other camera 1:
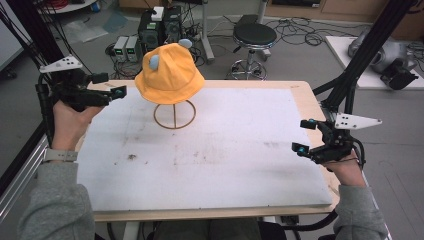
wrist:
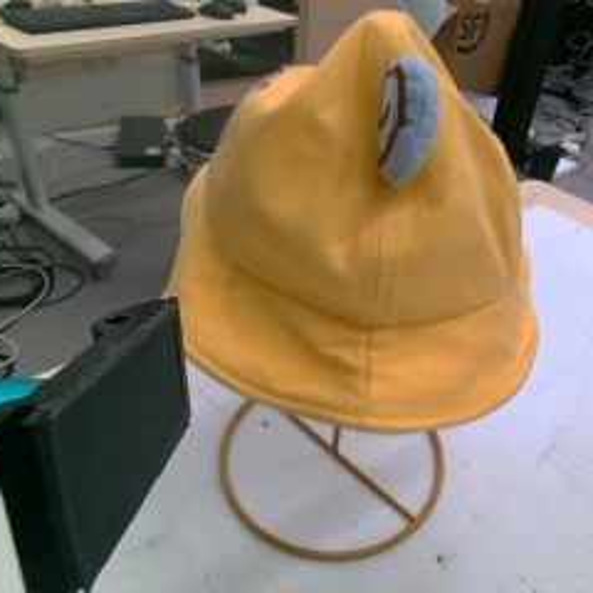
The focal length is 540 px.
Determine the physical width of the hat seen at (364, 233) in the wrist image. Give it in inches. 6 in
